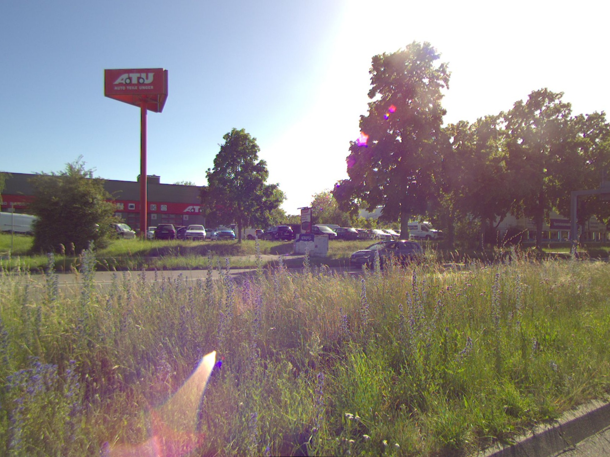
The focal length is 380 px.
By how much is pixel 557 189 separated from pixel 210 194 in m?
34.7

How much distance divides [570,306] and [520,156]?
39.0m

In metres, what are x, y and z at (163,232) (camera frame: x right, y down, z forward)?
(-11.63, 0.33, 30.73)

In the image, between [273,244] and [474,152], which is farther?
[474,152]

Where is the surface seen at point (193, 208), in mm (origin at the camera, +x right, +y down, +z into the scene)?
(-16525, -2818, 55381)

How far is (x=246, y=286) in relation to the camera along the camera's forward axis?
4782 mm

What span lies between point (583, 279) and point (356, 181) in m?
24.0

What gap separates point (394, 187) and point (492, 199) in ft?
35.9

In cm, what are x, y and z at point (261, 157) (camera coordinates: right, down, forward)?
(-340, -538, 2951)

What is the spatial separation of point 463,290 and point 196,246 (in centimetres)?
2376

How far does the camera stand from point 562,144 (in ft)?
124

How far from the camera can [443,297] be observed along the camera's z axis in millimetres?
5451

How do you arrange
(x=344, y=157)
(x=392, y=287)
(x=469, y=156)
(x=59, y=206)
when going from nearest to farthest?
(x=392, y=287), (x=59, y=206), (x=469, y=156), (x=344, y=157)

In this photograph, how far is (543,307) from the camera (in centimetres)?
568

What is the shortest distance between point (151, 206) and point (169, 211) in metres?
10.3

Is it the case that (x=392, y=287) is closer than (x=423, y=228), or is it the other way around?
(x=392, y=287)

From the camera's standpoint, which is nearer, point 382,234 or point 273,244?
point 273,244

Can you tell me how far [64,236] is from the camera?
81.5ft

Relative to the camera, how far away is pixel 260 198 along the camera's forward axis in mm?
30165

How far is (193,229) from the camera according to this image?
1249 inches

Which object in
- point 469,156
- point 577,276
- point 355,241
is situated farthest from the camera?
point 355,241

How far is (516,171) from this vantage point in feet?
109

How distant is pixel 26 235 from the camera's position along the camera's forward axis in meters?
29.9
